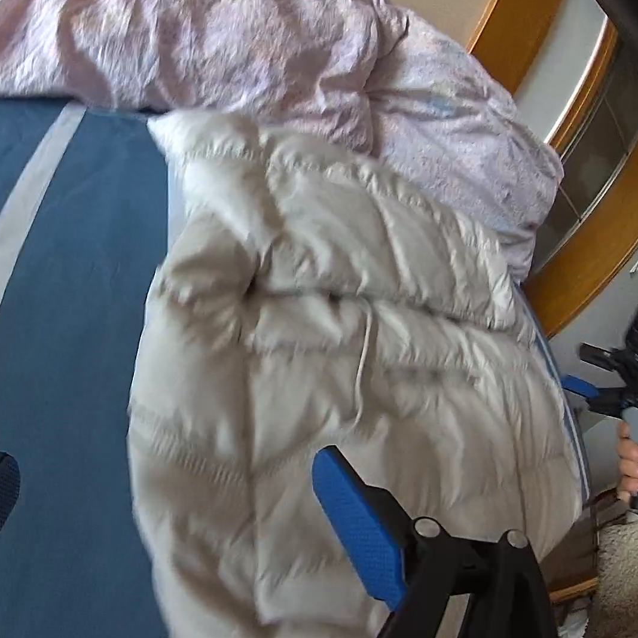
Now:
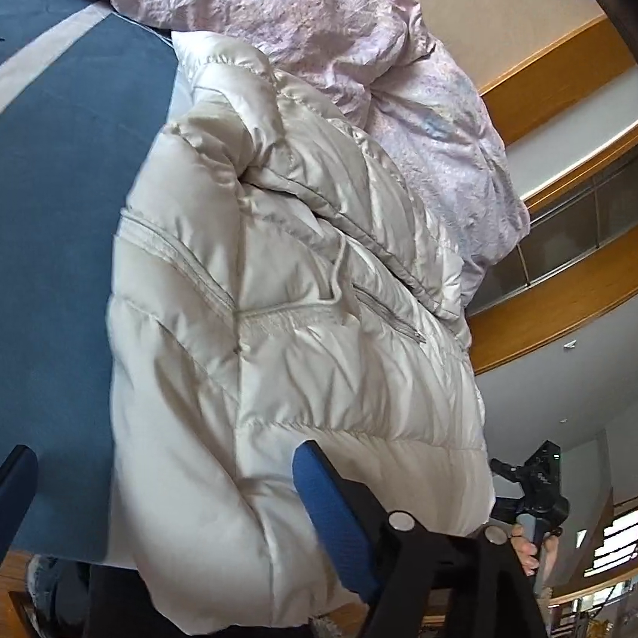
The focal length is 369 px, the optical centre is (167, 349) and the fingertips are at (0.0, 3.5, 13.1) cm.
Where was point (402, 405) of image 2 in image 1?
[455, 471]
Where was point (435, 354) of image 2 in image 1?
[491, 386]
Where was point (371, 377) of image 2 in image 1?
[405, 476]
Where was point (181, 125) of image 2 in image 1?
[167, 277]
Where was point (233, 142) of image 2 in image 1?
[227, 267]
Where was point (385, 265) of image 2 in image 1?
[424, 311]
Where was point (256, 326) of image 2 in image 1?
[272, 483]
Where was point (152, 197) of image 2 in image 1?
[149, 389]
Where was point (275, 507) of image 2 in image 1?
out of view
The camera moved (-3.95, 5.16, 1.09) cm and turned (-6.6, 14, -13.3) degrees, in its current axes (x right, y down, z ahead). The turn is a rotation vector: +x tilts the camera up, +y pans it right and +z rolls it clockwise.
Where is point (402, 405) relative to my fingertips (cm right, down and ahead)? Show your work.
In image 1: (455, 471)
Lens distortion: too large to triangulate
Estimated depth: about 19.5 cm
Right of the camera: about 14.7 cm
Down from the camera: about 3.5 cm
From the fingertips = (right, down, depth) - fingertips = (14.7, 3.5, 19.5) - (0.0, 3.5, 13.1) = (14.7, 0.0, 6.4) cm
Between the fingers? no
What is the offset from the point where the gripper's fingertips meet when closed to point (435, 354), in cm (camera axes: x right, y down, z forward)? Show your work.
In image 1: (491, 386)
Lens distortion: too large to triangulate
Estimated depth: about 25.1 cm
Right of the camera: about 22.5 cm
Down from the camera: about 0.4 cm
From the fingertips = (right, down, depth) - fingertips = (22.5, 0.4, 25.1) - (0.0, 3.5, 13.1) = (22.5, -3.1, 12.0) cm
Between the fingers? no
